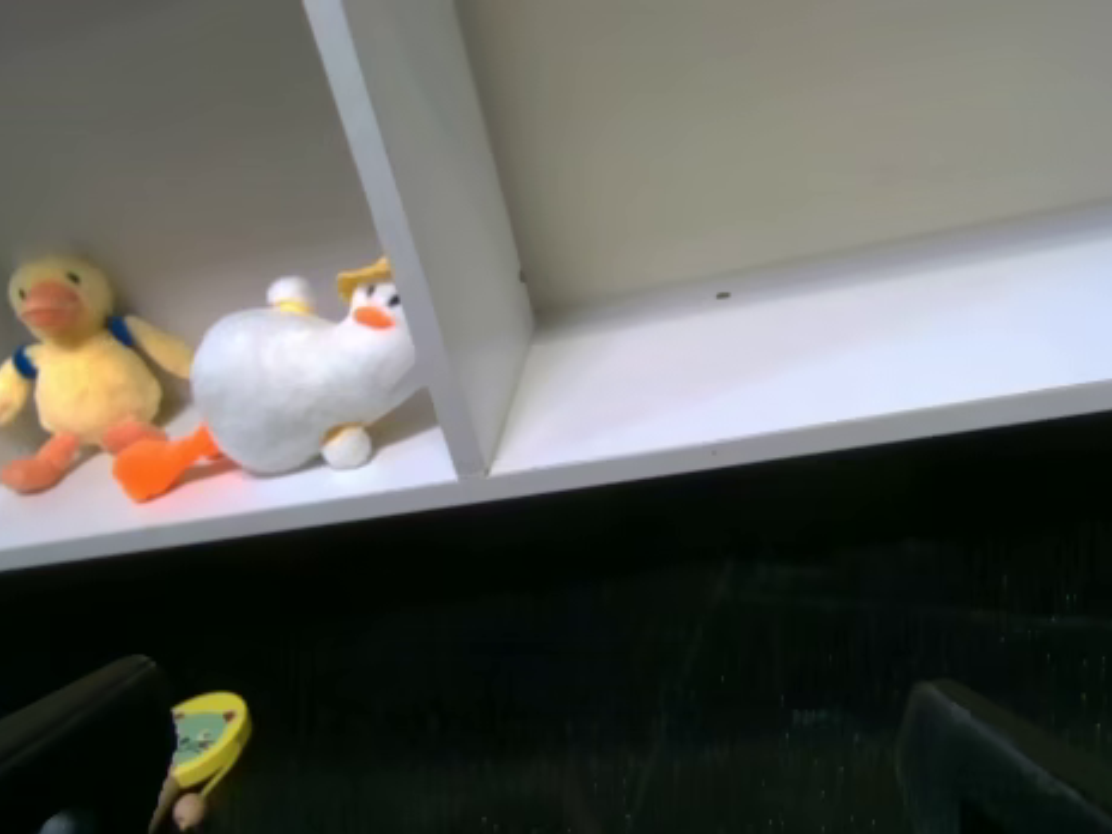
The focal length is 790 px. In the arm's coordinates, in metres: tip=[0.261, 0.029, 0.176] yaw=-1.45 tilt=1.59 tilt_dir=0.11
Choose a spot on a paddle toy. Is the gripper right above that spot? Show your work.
Paddle toy: pixel (207, 744)
Where the gripper would land: below the image
Error right in the image ≈ -0.192 m
Error up in the image ≈ 0.160 m
Image right, in the arm's axes = (cos(yaw), sin(yaw)) = (cos(-1.45), sin(-1.45)) = (0.121, -0.993)
Image up, in the arm's axes = (-sin(yaw), cos(yaw)) = (0.993, 0.121)
Move = error right * image right + error up * image up = -0.192 * (0.121, -0.993) + 0.160 * (0.993, 0.121) = (0.136, 0.210) m
New position = tip + move = (0.261, 0.029) + (0.136, 0.210) = (0.397, 0.239) m
Length of the move = sqrt(0.136^2 + 0.210^2) = 0.250 m
Lined up (within 0.02 m)? 0.250 >= 0.02, so no
